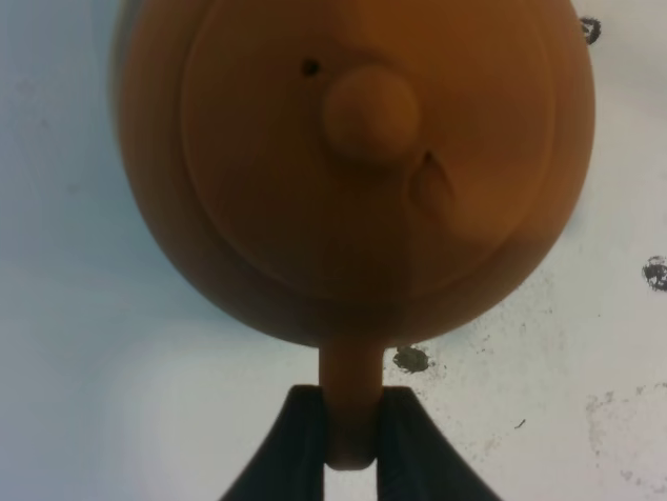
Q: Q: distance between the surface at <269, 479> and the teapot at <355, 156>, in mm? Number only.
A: 49
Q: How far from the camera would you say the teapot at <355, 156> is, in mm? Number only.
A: 99
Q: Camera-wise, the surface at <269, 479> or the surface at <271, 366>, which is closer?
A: surface at <269, 479>
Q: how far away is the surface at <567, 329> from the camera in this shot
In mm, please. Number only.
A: 175
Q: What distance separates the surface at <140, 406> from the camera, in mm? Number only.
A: 173
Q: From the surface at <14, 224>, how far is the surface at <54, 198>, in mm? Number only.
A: 12
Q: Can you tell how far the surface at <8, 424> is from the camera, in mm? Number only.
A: 172
